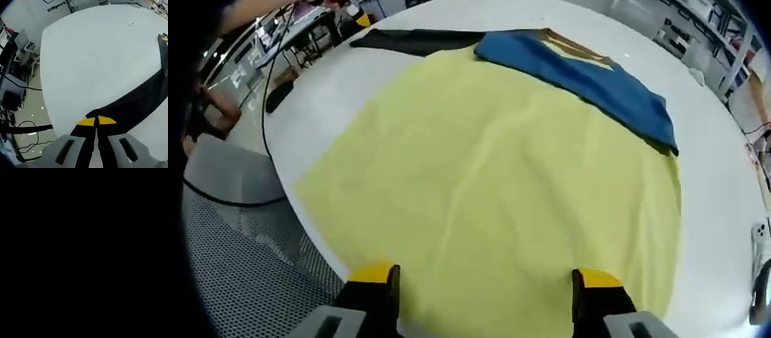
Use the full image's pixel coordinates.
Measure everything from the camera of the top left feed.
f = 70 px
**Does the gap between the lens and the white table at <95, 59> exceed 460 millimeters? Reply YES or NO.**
NO

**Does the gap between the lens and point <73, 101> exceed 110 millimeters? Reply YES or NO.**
YES

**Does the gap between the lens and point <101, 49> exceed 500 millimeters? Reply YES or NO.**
NO

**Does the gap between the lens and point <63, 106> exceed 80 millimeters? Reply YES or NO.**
YES

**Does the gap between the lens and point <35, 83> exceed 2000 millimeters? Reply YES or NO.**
NO

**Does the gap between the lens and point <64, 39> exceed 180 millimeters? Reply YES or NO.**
YES

